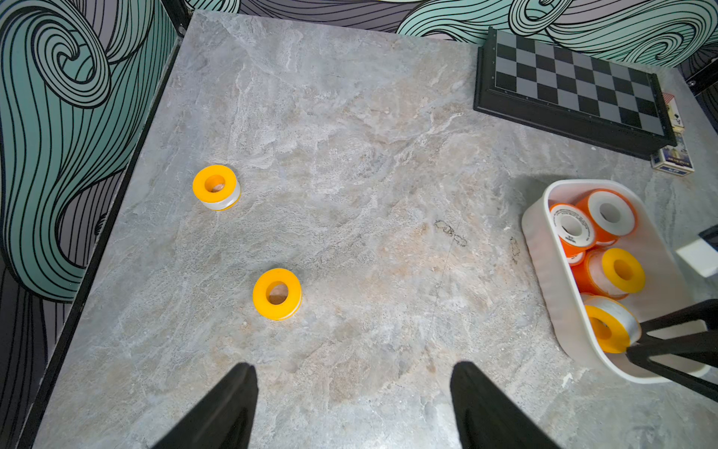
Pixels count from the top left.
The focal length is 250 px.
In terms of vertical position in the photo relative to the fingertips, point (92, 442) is further down.
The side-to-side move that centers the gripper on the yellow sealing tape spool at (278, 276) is 0.101 m left.
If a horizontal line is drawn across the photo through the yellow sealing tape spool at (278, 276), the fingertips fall below it.
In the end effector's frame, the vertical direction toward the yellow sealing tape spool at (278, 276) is down.
